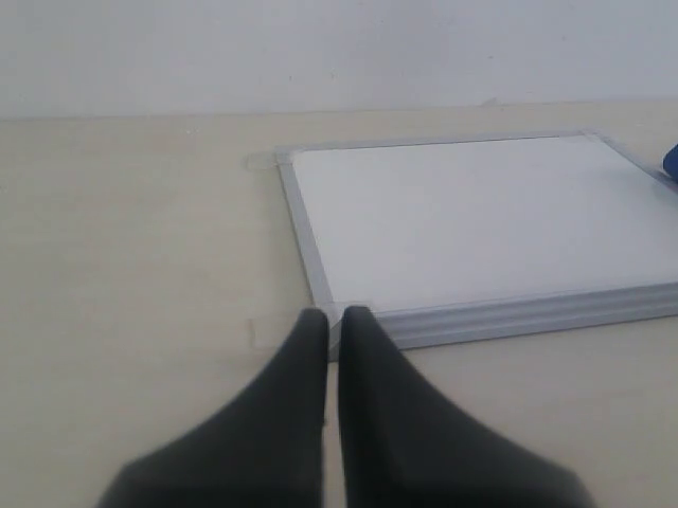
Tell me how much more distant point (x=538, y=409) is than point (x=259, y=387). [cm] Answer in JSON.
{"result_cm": 22.7}
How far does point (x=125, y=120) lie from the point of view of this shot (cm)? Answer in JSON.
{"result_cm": 63.8}
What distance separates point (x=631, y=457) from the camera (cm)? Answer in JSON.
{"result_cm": 28.7}
